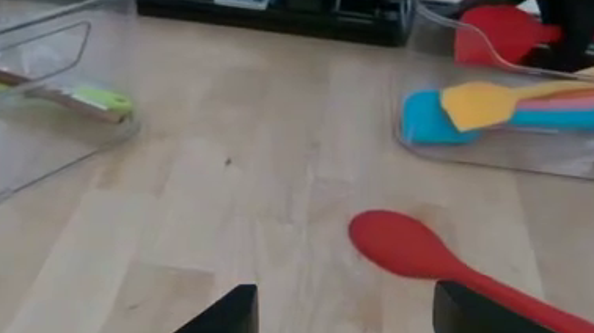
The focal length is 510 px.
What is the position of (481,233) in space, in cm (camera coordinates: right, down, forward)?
(11.5, 4.2, 31.5)

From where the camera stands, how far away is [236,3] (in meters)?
0.48

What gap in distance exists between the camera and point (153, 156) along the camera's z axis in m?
0.35

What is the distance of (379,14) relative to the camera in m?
0.49

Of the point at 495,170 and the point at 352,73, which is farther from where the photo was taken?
the point at 352,73

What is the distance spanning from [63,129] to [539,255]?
0.32 meters

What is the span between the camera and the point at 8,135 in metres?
0.34

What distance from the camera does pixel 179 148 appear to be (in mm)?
354

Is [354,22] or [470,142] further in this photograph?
[354,22]

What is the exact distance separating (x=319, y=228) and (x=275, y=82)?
161 mm

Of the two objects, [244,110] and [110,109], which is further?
[244,110]

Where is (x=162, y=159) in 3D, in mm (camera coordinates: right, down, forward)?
(-90, -4, 344)

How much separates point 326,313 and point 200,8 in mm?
331

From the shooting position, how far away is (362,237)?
0.30 meters

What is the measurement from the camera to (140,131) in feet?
1.20

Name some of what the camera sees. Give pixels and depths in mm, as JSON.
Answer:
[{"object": "red blade", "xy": [503, 32], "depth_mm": 369}]

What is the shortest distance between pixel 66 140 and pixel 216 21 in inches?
7.91

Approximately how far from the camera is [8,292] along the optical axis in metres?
0.26
